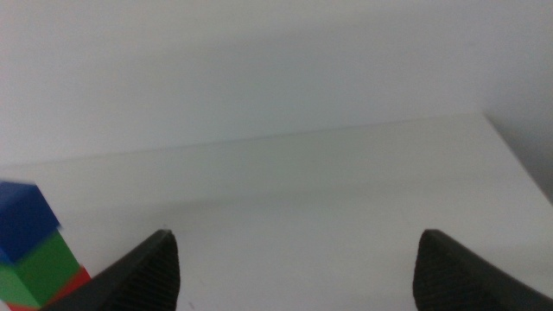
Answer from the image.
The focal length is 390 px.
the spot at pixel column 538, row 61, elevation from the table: 0.08 metres
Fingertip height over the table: 0.22 metres
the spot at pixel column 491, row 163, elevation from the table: 0.00 metres
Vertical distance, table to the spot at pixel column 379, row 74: 0.08 metres
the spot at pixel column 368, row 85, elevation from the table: 0.07 metres
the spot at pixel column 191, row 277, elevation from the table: 0.00 metres
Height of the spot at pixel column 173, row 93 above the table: 0.08 metres
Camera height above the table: 0.31 metres
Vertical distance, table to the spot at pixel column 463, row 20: 0.15 metres
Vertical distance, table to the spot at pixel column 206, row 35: 0.17 metres
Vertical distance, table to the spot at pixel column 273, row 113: 0.04 metres
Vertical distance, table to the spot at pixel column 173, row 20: 0.20 metres
